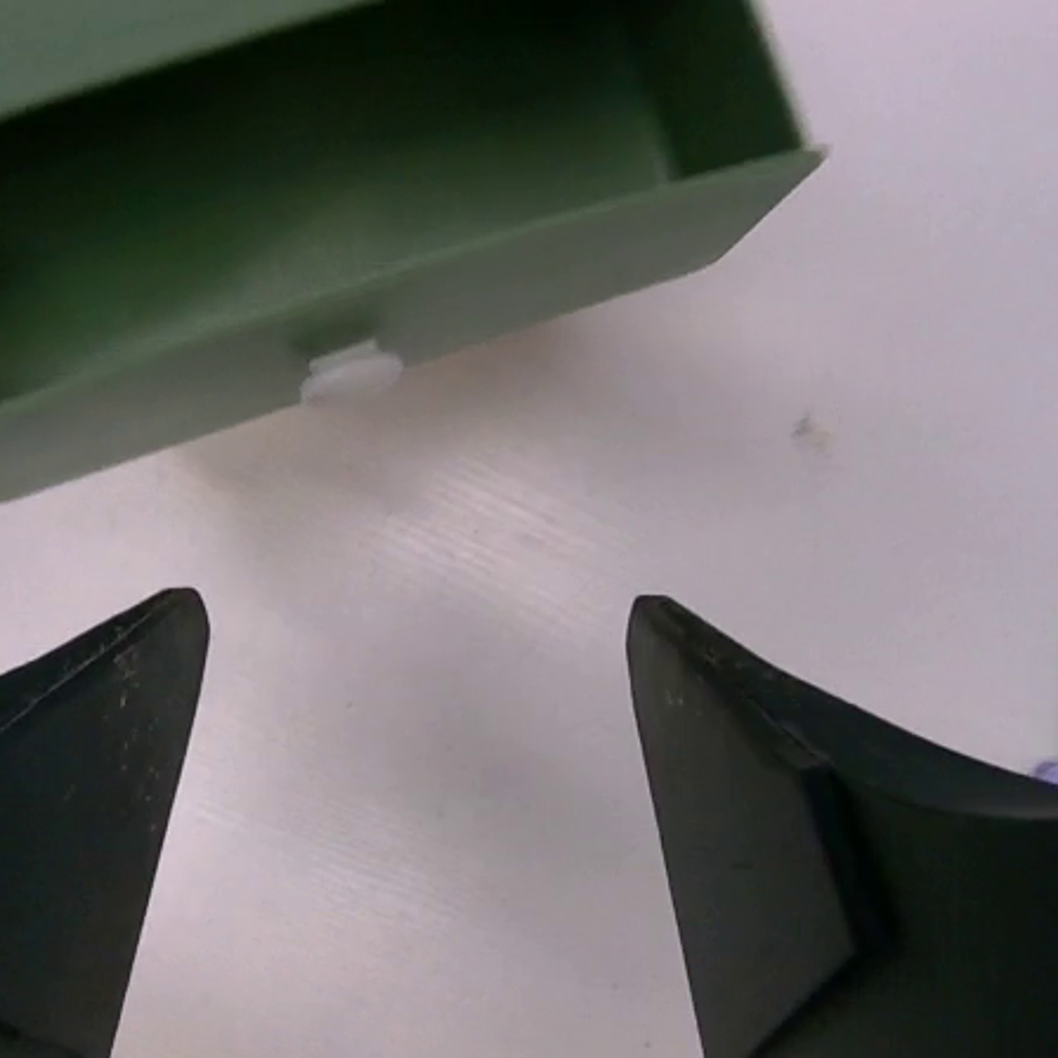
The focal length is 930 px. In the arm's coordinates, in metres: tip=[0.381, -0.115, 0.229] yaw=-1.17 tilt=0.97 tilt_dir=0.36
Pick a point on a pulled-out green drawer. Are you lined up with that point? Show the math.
Pulled-out green drawer: pixel (294, 374)
Going straight down, the gripper lands at: (407, 596)
Offset right in the image ≈ -0.027 m
Offset up in the image ≈ 0.049 m
Image right, in the arm's axes = (cos(yaw), sin(yaw)) = (cos(-1.17), sin(-1.17)) = (0.390, -0.921)
Image up, in the arm's axes = (-sin(yaw), cos(yaw)) = (0.921, 0.390)
Move = offset right × image right + offset up × image up = -0.027 × (0.390, -0.921) + 0.049 × (0.921, 0.390) = (0.035, 0.044) m
Goal = tip + move = (0.381, -0.115) + (0.035, 0.044) = (0.416, -0.071) m
Length of the move = √(0.035² + 0.044²) = 0.056 m
Lined up (within 0.02 m)? 0.056 ≥ 0.02, so no
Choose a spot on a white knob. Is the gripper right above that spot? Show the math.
White knob: pixel (345, 371)
Going straight down, the gripper lands at: (407, 596)
Offset right in the image ≈ -0.015 m
Offset up in the image ≈ 0.049 m
Image right, in the arm's axes = (cos(yaw), sin(yaw)) = (cos(-1.17), sin(-1.17)) = (0.390, -0.921)
Image up, in the arm's axes = (-sin(yaw), cos(yaw)) = (0.921, 0.390)
Move = offset right × image right + offset up × image up = -0.015 × (0.390, -0.921) + 0.049 × (0.921, 0.390) = (0.039, 0.033) m
Goal = tip + move = (0.381, -0.115) + (0.039, 0.033) = (0.420, -0.082) m
Length of the move = √(0.039² + 0.033²) = 0.051 m
Lined up (within 0.02 m)? 0.051 ≥ 0.02, so no
